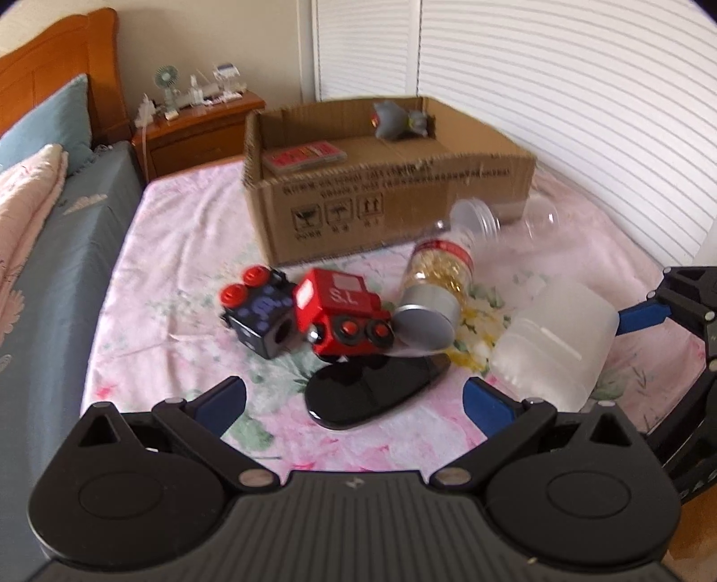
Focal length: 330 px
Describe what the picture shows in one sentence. A gripper's view of a table with a floral cloth holding an open cardboard box, a red and black toy, a glossy black object and some containers, with a bed and nightstand behind.
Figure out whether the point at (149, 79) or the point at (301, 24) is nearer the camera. The point at (149, 79) is closest.
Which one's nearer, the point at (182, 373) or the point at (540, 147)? The point at (182, 373) is nearer the lens.
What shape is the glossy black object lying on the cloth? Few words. A flattened, elongated oval
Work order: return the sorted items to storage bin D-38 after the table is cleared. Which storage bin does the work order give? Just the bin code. D-38
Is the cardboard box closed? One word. No
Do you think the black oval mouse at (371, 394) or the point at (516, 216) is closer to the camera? The nearer one is the black oval mouse at (371, 394).
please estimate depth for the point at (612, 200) Close to 412 mm.
